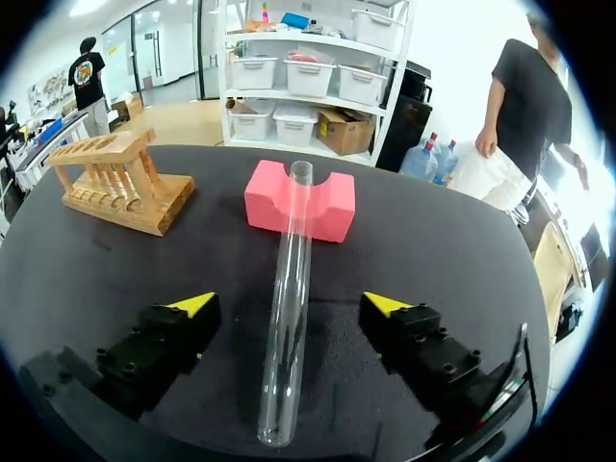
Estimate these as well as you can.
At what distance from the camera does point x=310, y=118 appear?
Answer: approx. 1261 mm
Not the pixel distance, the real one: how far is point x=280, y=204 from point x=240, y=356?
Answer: approx. 109 mm
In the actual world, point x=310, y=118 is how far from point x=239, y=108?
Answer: approx. 510 mm
